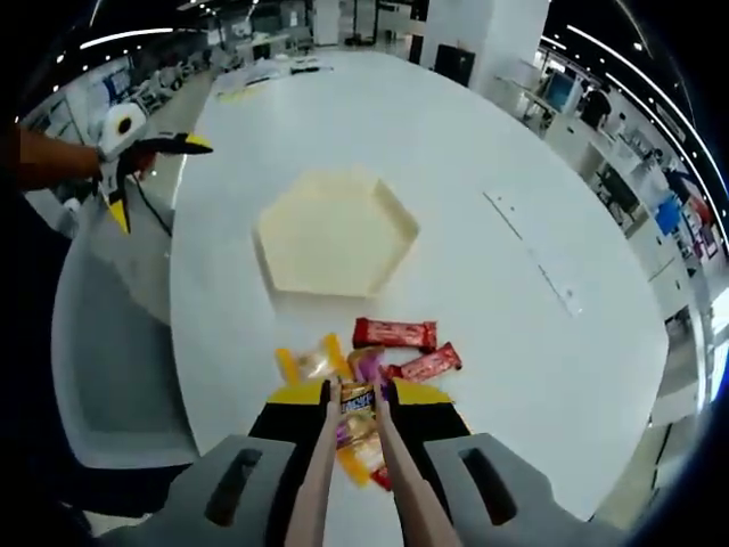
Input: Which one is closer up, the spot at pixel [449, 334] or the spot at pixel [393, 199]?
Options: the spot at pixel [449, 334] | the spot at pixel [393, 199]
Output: the spot at pixel [449, 334]
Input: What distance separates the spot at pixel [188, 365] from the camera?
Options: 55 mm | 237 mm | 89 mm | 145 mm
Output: 237 mm
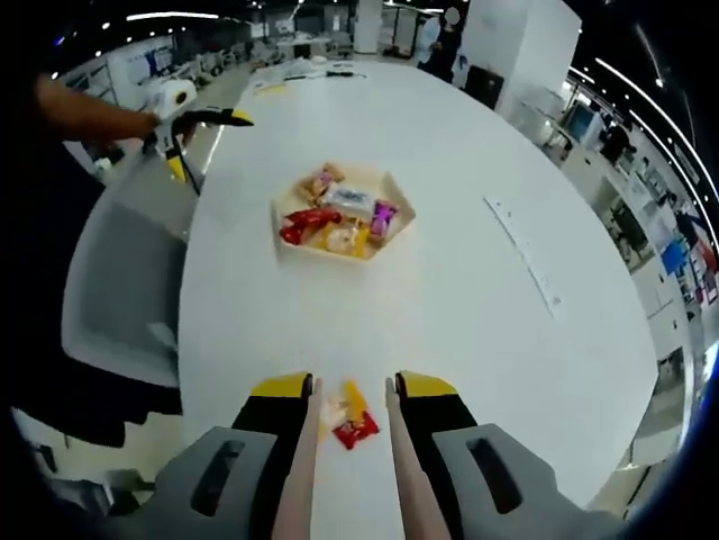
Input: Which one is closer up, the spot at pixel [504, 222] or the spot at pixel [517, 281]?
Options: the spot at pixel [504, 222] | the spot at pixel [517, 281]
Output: the spot at pixel [517, 281]
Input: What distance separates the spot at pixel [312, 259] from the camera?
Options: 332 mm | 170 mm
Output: 332 mm
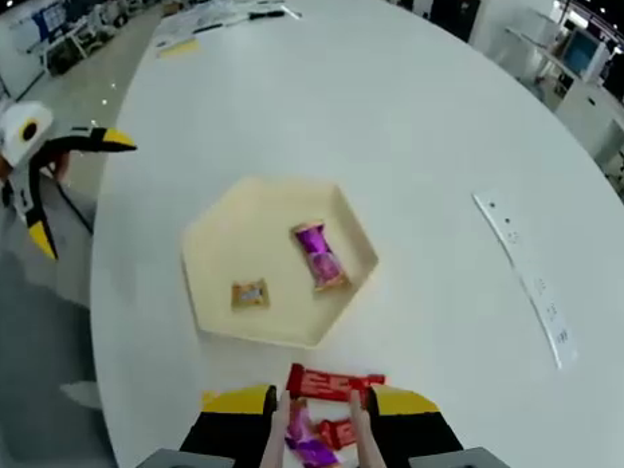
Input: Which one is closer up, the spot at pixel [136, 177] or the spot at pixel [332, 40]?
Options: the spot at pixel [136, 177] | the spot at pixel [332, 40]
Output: the spot at pixel [136, 177]
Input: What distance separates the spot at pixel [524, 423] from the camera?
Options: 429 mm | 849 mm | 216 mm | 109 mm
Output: 216 mm
